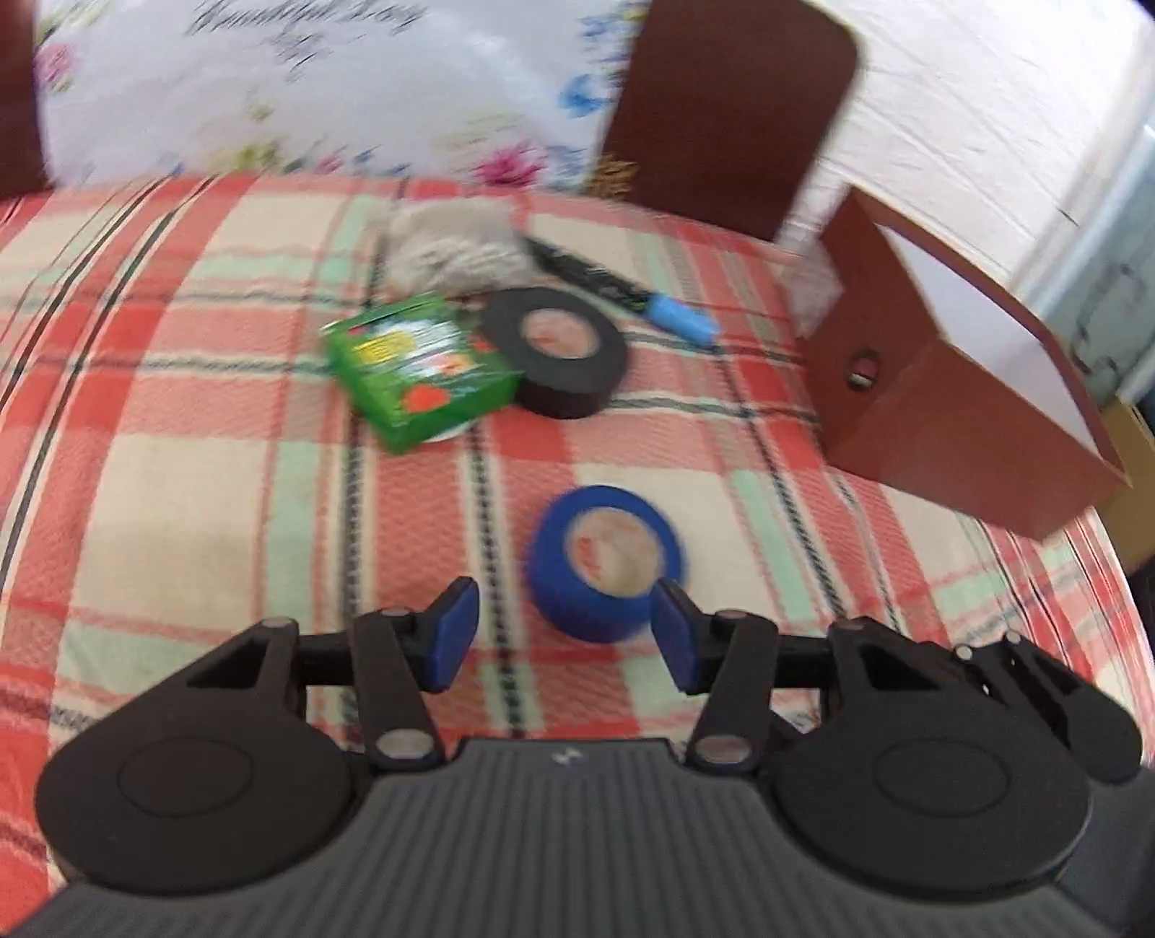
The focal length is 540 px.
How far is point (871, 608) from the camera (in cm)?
22.2
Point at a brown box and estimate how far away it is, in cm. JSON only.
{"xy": [944, 395], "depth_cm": 21.9}
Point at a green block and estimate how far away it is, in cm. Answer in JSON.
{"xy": [406, 366], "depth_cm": 20.4}
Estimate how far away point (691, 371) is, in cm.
28.8
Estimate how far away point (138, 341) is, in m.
0.19
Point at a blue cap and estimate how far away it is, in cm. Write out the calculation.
Location: (668, 314)
Opposite edges: (647, 303), (716, 337)
Apparent span = √((716 − 647)² + (337 − 303)²) = 77 px
Actual span ≈ 4.4 cm
Distance from the camera = focal length × actual span / apparent span = 540 × 4.4 / 77 = 30.9 cm
